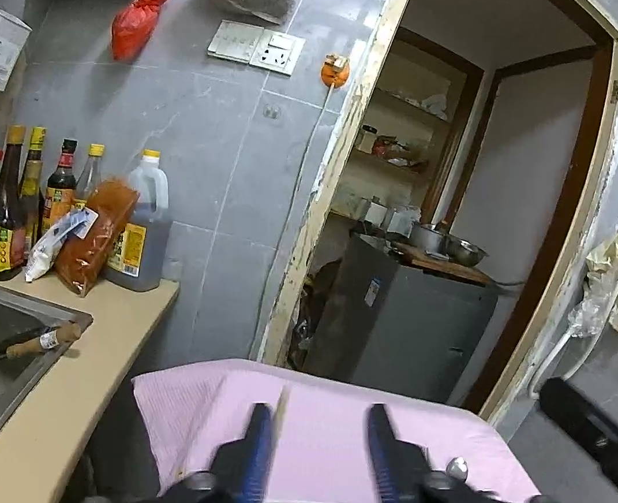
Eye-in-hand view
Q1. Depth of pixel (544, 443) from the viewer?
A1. ~77.1cm

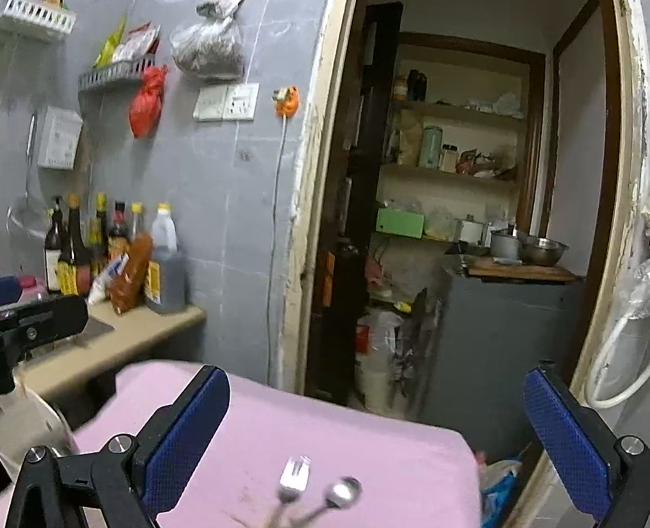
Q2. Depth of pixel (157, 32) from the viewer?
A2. ~77.5cm

